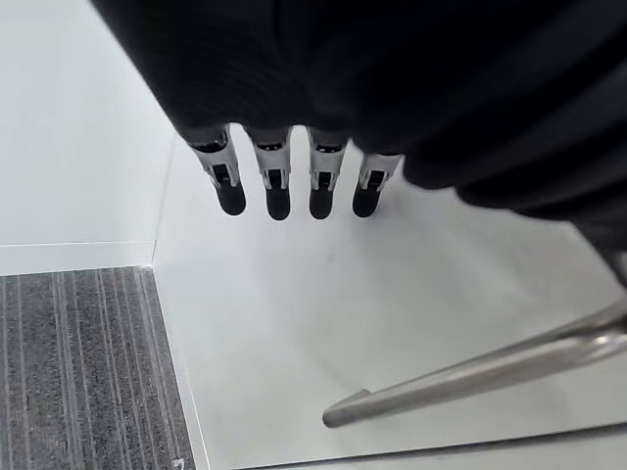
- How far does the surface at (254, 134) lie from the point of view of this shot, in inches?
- 3.7 inches
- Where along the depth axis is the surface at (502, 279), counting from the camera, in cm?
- 9.0 centimetres
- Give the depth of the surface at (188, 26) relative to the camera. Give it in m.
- 0.058 metres
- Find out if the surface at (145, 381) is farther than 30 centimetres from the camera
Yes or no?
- Yes
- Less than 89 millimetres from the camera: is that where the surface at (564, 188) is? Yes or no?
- Yes
